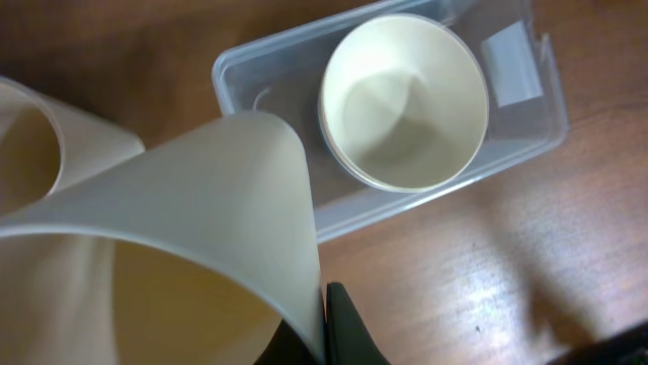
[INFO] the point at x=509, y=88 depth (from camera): 14.6in.
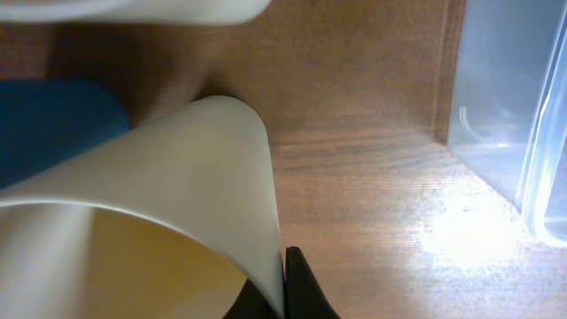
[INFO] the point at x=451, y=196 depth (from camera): 9.4in.
